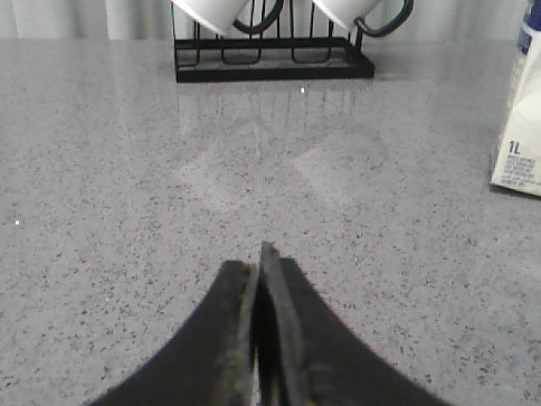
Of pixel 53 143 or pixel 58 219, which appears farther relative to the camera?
pixel 53 143

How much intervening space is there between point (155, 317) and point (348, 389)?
8.79 inches

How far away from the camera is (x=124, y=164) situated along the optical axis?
1.383 feet

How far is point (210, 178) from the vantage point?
408mm

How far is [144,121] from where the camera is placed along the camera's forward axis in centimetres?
49.9

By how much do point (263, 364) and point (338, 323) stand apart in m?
0.026

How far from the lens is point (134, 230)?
344mm

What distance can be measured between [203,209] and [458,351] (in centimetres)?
18.0

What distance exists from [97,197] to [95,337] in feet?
0.447

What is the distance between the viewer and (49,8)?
0.711 m

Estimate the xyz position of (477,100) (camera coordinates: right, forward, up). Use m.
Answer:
(0.214, 0.568, 0.106)

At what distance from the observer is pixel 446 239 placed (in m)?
0.348

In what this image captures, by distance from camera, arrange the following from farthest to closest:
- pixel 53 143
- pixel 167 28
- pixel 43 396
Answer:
pixel 167 28 → pixel 53 143 → pixel 43 396

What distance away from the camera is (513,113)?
0.370m

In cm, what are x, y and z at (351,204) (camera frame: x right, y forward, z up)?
(5.6, 38.2, -0.1)

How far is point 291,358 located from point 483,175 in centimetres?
38.3

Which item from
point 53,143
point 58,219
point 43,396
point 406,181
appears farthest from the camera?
point 53,143

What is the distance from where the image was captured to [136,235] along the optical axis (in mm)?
341

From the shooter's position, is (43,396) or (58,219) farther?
(58,219)

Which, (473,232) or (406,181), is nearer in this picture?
(473,232)

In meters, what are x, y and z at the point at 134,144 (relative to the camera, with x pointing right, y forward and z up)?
(-0.114, 0.454, 0.049)

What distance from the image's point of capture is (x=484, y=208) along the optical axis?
15.00 inches
